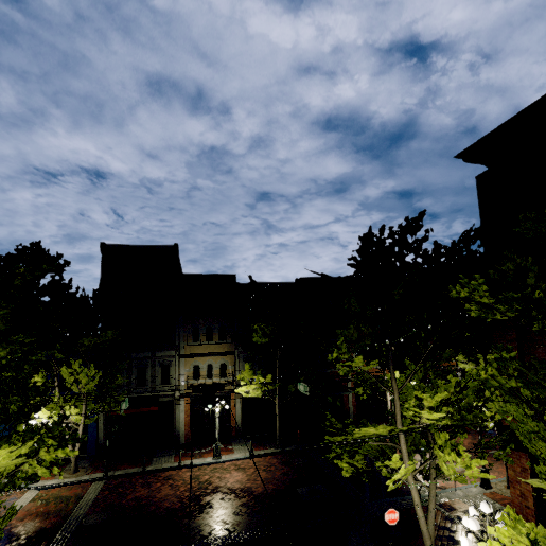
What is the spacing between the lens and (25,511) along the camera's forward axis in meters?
15.8

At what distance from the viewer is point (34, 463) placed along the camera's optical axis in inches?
272

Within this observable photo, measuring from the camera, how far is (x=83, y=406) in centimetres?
2042

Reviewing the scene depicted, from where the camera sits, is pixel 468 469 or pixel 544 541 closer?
pixel 544 541

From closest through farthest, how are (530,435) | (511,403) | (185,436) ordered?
(530,435)
(511,403)
(185,436)

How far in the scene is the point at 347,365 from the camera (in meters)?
9.30

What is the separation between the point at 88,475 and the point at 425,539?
18.1m

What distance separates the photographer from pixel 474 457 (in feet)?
60.6

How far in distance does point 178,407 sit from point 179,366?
295cm

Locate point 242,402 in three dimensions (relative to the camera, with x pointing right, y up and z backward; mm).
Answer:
(-2293, -10045, -25417)

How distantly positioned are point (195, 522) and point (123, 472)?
7.66 m

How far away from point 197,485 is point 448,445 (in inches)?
548

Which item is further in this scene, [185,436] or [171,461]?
[185,436]

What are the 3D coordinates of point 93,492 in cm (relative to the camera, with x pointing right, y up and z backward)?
(-917, -1141, -1729)

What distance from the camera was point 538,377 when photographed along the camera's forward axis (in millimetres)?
5226

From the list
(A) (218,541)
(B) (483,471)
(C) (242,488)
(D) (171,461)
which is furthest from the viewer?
(D) (171,461)

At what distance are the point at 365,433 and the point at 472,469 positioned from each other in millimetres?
3122

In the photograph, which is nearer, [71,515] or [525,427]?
[525,427]

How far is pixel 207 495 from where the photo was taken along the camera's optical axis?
16.1m

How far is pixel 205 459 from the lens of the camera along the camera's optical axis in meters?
20.5

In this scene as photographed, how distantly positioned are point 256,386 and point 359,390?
26.7ft

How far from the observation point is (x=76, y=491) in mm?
17539

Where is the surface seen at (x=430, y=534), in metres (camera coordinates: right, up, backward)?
(4.96, -8.29, -9.92)
